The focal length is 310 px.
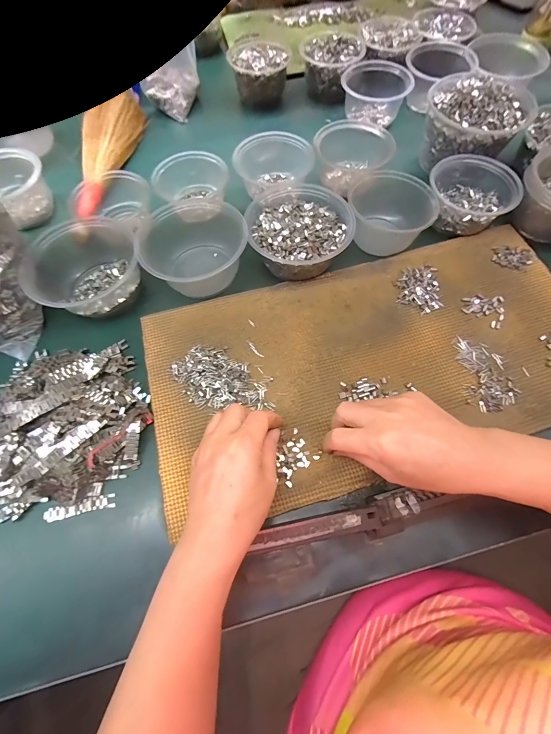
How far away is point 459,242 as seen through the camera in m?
0.422

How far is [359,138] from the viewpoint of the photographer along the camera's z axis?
0.546 meters

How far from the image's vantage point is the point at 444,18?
554 millimetres

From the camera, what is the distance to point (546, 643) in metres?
0.208

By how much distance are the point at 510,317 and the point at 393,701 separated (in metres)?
0.391

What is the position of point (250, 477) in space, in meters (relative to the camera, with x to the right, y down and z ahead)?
(-0.019, 0.085, 0.234)

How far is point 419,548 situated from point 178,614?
215mm

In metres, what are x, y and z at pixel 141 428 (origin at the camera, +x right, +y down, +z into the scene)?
(-0.143, 0.065, 0.326)

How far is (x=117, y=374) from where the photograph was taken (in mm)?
354

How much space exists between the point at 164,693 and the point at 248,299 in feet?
1.185

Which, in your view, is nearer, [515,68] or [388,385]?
[388,385]

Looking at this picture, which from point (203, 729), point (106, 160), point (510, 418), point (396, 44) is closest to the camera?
point (203, 729)

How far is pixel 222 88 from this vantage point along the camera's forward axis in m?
0.585

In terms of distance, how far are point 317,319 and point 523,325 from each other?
0.251m

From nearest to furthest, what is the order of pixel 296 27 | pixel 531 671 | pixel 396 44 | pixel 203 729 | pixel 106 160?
1. pixel 531 671
2. pixel 203 729
3. pixel 106 160
4. pixel 396 44
5. pixel 296 27

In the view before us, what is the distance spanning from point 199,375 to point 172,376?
0.032m

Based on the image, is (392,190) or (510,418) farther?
(392,190)

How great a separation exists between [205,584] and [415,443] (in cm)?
18.9

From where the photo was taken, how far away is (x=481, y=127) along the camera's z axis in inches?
16.01

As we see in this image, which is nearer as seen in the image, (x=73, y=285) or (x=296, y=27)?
(x=73, y=285)

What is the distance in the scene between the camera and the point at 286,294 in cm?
39.7

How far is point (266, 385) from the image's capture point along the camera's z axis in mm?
347

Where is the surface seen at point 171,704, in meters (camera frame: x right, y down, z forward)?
(-0.068, 0.220, 0.198)
